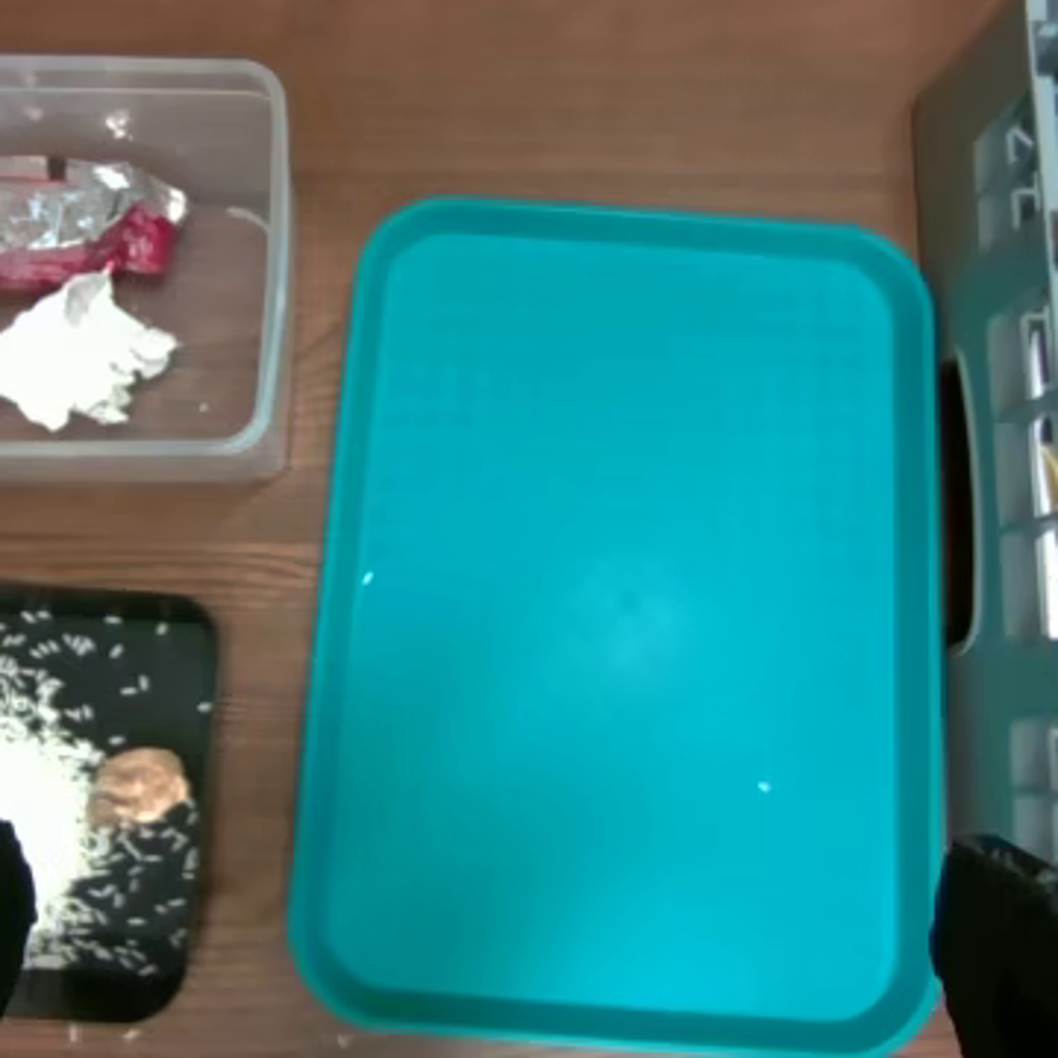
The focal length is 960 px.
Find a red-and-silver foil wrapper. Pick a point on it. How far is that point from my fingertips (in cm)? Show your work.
Where the fingertips would meet: pixel (475, 869), depth: about 9.5 cm
Red-and-silver foil wrapper: pixel (60, 218), depth: about 46.6 cm
Ahead = object depth - fingertip depth = 46.6 - 9.5 = 37.1 cm
Right of the fingertips: about -20.7 cm
Down from the fingertips: about -18.7 cm
Total distance = sqrt(ahead^2 + right^2 + down^2) = sqrt(37.1^2 + (-20.7)^2 + (-18.7)^2) = 46.4 cm
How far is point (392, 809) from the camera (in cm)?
46.0
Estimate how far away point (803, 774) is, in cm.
46.3
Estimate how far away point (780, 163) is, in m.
0.530
